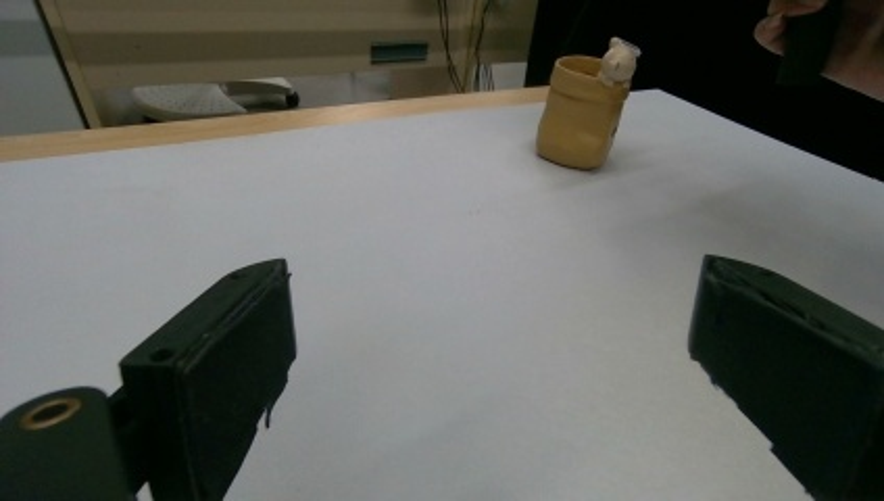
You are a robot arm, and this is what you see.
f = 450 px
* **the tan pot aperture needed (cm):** 6.4
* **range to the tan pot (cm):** 36.9
